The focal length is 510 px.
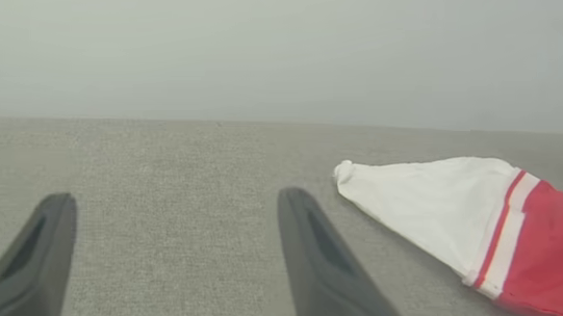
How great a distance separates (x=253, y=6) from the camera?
0.602m

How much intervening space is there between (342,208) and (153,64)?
35.0cm

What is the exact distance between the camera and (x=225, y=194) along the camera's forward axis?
0.355 metres

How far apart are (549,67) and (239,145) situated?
507mm

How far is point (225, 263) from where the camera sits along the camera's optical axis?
29.3 centimetres

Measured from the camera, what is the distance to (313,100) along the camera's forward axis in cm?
68.6

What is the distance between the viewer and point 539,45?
71.7 centimetres

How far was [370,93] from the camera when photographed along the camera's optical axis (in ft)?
2.291

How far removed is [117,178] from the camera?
35.2 centimetres

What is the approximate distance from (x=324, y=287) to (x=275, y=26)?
572 millimetres

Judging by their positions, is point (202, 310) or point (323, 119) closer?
point (202, 310)

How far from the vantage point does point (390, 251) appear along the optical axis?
0.329 metres

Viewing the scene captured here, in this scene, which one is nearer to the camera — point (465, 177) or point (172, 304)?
point (172, 304)

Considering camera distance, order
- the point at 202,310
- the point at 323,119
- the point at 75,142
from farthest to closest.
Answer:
the point at 323,119 → the point at 75,142 → the point at 202,310

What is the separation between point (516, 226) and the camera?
0.327 meters

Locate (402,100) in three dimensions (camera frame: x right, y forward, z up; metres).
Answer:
(0.157, 0.716, 0.077)

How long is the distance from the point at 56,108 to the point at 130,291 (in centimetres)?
42.2

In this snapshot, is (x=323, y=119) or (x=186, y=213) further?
(x=323, y=119)

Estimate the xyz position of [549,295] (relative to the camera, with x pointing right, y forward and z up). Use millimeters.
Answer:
(142, 293, -74)

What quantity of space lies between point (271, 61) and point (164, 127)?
233 mm

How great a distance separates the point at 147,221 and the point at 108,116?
0.357m

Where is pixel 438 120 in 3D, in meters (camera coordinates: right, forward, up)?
(0.212, 0.745, 0.052)

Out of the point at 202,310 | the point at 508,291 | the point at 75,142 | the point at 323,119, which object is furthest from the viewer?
the point at 323,119
